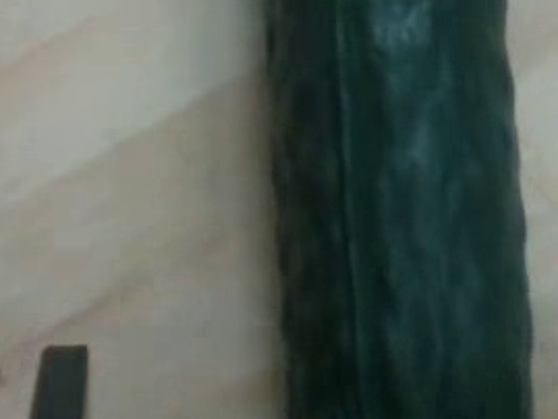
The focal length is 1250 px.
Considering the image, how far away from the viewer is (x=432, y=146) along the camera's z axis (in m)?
0.195

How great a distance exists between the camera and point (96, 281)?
8.91 inches

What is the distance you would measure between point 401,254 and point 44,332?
2.78 inches

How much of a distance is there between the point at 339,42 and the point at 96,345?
2.83 inches

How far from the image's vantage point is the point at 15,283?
0.742 feet

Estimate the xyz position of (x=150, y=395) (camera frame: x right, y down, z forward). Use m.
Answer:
(-0.023, 0.033, 0.225)

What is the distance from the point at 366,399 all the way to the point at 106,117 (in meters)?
0.074

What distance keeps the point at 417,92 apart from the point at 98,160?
0.065m

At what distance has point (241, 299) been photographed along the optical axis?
0.227 metres

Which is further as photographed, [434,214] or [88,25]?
[88,25]

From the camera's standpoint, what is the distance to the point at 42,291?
226 millimetres

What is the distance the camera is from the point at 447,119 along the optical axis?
0.641ft

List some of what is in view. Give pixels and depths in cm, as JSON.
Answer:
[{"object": "cucumber", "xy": [393, 119], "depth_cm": 19.5}]

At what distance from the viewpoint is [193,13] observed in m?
0.232

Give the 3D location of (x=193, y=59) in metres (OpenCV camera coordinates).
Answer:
(-0.016, -0.028, 0.231)

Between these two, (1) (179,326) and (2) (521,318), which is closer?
(2) (521,318)

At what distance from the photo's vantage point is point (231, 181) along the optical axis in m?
0.229
